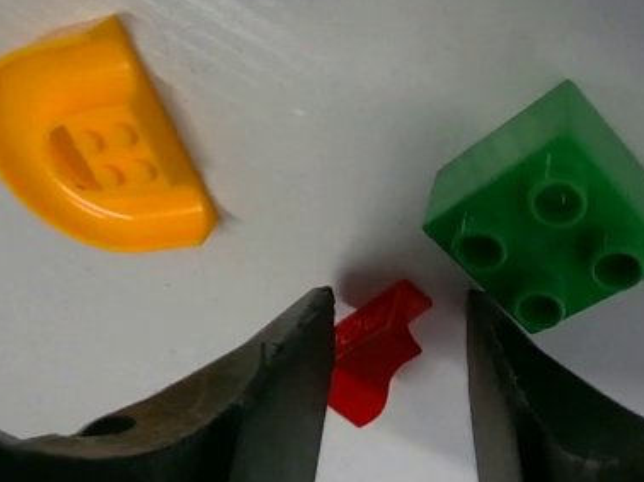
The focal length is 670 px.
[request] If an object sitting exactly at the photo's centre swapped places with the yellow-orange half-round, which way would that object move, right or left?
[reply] left
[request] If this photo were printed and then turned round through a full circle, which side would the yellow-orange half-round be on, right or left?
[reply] left
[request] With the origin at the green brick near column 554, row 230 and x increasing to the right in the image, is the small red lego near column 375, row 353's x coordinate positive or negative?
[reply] negative
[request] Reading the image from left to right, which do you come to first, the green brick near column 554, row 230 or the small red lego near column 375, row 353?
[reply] the small red lego
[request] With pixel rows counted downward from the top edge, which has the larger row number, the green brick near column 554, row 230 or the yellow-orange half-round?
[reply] the green brick
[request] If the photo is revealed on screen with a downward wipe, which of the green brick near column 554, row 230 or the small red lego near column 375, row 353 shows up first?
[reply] the green brick
